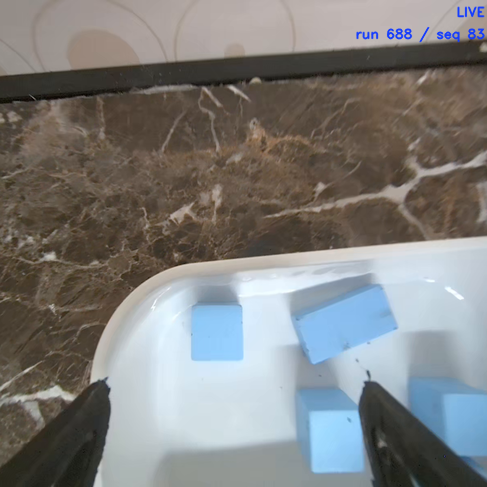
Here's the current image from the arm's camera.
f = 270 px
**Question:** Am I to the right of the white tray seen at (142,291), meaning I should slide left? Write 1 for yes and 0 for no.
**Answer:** 1

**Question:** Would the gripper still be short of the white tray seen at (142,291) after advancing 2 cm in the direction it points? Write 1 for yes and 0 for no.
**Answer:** 1

